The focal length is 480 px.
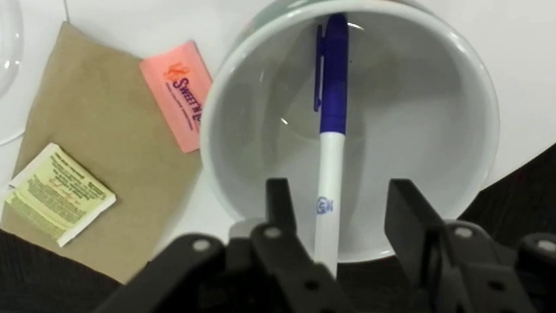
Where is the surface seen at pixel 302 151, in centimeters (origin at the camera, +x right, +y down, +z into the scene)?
(1.4, -0.3, 27.6)

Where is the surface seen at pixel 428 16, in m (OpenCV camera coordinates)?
(0.051, -0.048, 0.167)

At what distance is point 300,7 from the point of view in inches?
6.84

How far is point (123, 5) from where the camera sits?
255mm

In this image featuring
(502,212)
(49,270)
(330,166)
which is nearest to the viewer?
(330,166)

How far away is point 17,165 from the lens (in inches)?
11.91

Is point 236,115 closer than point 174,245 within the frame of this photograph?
No

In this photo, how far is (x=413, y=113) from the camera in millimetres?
254

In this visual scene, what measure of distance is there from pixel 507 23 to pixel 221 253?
0.215m

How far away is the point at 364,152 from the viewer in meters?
0.276

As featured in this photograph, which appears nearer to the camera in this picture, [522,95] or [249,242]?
[249,242]

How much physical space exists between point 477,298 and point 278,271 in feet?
0.129

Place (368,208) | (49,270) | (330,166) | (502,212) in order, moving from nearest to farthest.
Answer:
(330,166), (368,208), (502,212), (49,270)

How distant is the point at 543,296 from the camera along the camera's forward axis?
4.61 inches

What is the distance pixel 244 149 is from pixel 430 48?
0.324 ft

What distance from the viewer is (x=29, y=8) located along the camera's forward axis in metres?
0.256

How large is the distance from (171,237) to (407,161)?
170 mm

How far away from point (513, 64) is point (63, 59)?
250 mm

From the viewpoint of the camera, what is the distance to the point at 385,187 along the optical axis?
0.828ft

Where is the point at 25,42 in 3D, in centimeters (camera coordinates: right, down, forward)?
(-14.3, -6.5, 26.4)

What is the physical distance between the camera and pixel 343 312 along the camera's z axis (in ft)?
0.298

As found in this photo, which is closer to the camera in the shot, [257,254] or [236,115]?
[257,254]

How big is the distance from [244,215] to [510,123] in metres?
0.172
